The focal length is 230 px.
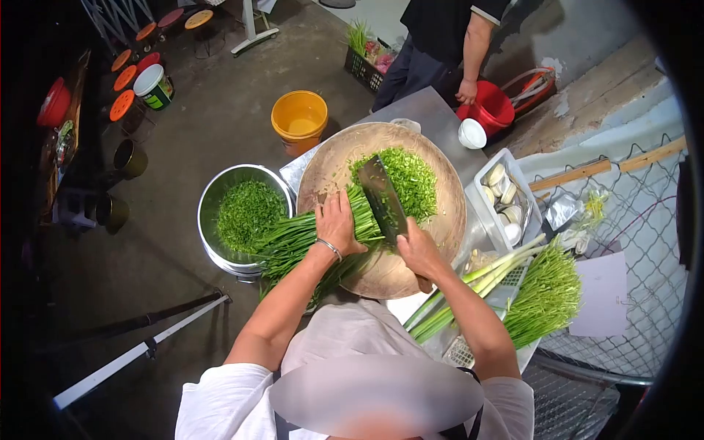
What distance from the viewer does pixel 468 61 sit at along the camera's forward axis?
0.653 meters

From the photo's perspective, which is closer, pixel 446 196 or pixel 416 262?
pixel 416 262

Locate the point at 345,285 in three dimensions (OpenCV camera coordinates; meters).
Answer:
(-0.007, 0.169, 0.530)

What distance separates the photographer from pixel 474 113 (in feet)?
3.182

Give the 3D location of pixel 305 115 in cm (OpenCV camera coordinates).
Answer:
(-24.4, -57.1, 120.4)

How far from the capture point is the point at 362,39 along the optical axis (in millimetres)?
1267

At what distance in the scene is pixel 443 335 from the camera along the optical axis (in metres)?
0.639

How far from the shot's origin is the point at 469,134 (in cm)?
70.2

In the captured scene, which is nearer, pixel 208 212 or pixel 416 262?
pixel 416 262

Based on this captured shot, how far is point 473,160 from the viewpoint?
30.49 inches

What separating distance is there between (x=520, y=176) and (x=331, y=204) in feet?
2.421

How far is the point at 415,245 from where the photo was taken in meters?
0.414

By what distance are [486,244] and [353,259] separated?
1.750 feet

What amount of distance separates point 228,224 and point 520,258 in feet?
3.627

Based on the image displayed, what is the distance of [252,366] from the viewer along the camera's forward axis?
21.0 cm

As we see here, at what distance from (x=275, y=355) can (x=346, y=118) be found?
1547 millimetres

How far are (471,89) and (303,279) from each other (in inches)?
39.19

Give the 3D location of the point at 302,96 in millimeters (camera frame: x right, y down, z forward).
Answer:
(-244, -630, 1077)

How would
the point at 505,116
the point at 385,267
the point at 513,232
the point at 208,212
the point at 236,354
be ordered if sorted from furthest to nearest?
1. the point at 505,116
2. the point at 208,212
3. the point at 513,232
4. the point at 385,267
5. the point at 236,354

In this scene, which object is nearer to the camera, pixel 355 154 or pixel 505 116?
pixel 355 154

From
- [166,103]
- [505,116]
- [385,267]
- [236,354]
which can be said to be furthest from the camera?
[166,103]

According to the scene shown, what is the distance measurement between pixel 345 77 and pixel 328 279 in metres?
1.636

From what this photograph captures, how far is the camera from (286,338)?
32.6 centimetres
